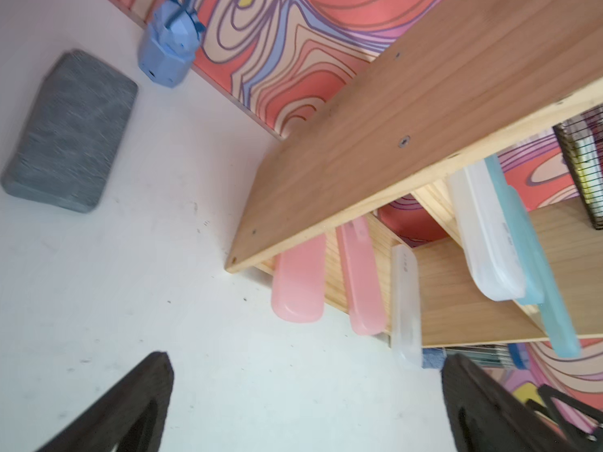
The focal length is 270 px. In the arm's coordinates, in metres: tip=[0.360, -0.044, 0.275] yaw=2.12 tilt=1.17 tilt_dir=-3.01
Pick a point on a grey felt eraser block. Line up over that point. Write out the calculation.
Grey felt eraser block: pixel (71, 130)
Spot straight below the gripper: (123, 381)
Error right in the image ≈ -0.115 m
Error up in the image ≈ 0.198 m
Image right, in the arm's axes = (cos(yaw), sin(yaw)) = (cos(2.12), sin(2.12)) = (-0.522, 0.853)
Image up, in the arm's axes = (-sin(yaw), cos(yaw)) = (-0.853, -0.522)
Move = error right × image right + error up × image up = -0.115 × (-0.522, 0.853) + 0.198 × (-0.853, -0.522) = (-0.109, -0.201) m
Goal = tip + move = (0.360, -0.044) + (-0.109, -0.201) = (0.251, -0.245) m
Distance to move = √((-0.109)² + (-0.201)²) = 0.229 m
Lined up already (within 0.02 m)? 0.229 ≥ 0.02, so no
